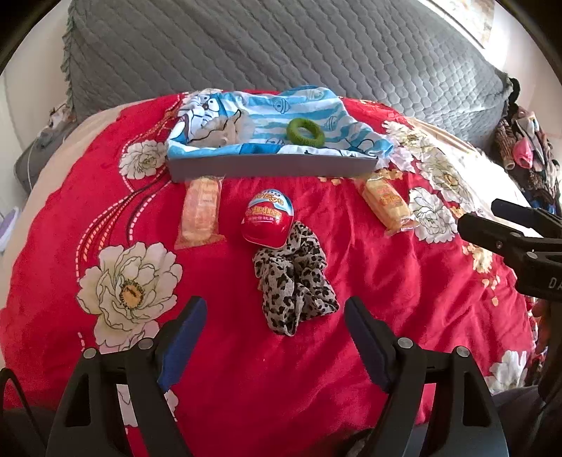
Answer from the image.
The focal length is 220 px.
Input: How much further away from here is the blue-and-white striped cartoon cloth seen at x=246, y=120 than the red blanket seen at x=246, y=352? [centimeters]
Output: It's 13.3 cm deeper.
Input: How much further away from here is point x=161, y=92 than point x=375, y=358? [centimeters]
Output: It's 40.8 cm deeper.
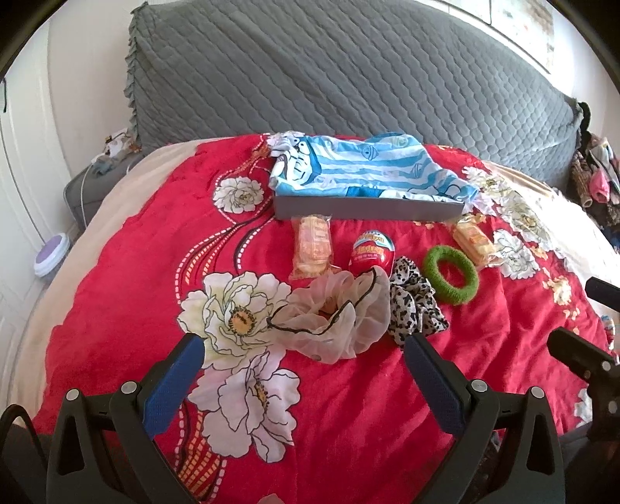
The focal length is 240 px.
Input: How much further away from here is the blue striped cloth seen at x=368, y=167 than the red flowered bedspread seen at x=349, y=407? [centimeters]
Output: It's 28.3 cm deeper.
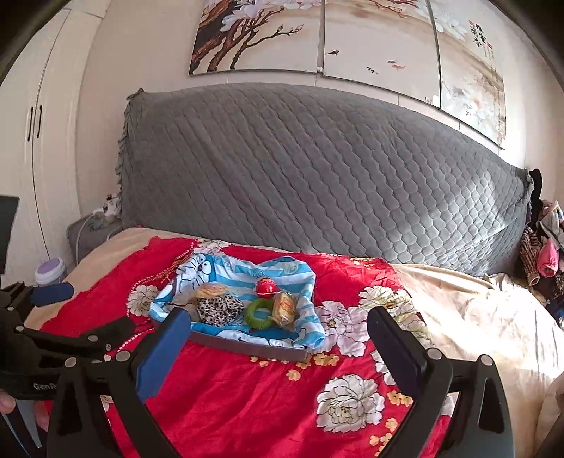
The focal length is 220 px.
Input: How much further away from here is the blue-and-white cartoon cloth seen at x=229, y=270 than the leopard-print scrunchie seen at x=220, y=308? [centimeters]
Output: It's 15.1 cm deeper.
